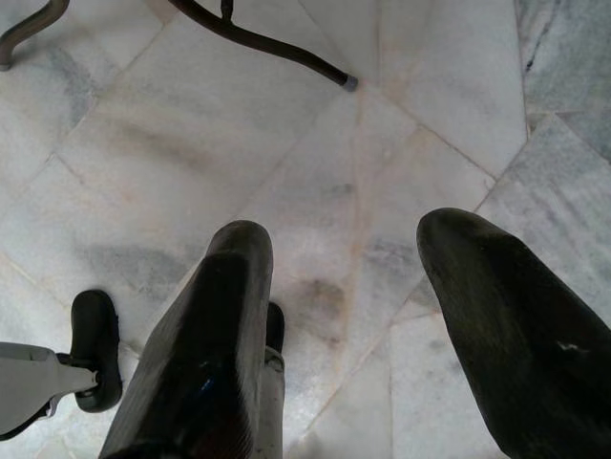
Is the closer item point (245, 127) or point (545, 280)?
point (545, 280)

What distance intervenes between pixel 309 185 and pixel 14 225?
0.51m

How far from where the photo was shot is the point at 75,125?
668 millimetres

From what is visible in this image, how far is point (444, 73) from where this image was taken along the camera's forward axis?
68.0 centimetres

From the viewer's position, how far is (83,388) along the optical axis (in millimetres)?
568

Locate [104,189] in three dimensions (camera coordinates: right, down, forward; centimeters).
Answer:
(-34.3, -6.4, 65.8)

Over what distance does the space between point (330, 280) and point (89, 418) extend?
45.7cm

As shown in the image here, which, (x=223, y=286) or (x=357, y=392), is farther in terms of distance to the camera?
(x=357, y=392)

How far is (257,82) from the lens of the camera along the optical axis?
0.67 m

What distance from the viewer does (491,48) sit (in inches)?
27.04

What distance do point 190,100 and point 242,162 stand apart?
144mm

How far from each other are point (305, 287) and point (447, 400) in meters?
0.30

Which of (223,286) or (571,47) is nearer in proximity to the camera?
(223,286)

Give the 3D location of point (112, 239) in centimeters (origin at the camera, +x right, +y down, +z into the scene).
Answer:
(-32.6, 2.1, 65.1)

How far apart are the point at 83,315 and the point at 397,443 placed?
21.77 inches

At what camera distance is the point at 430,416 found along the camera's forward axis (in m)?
0.64

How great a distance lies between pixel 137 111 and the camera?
0.67 metres

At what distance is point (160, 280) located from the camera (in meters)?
0.65

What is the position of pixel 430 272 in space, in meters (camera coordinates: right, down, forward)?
(0.033, 0.012, 0.101)

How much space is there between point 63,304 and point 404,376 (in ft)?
1.91

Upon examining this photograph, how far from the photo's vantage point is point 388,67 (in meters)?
0.68
